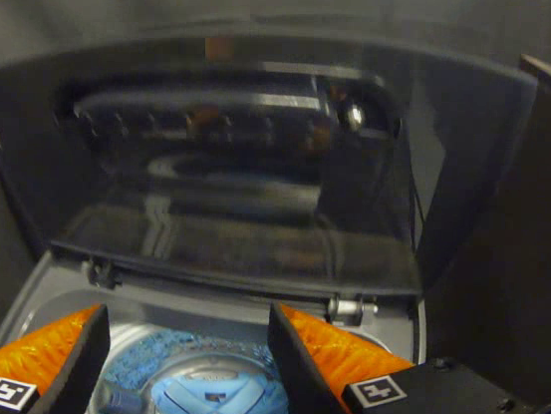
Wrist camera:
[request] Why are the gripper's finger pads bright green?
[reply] They're orange, not green.
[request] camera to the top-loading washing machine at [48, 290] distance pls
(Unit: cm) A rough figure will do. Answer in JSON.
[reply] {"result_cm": 25}
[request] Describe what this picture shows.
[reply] A gripper with two orange and black fingers is over an open top-loading washing machine with a dark raised lid and a blue interior.
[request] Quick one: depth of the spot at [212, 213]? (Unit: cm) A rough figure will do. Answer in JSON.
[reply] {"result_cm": 21}
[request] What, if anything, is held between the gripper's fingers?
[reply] The gripper isn't holding anything.
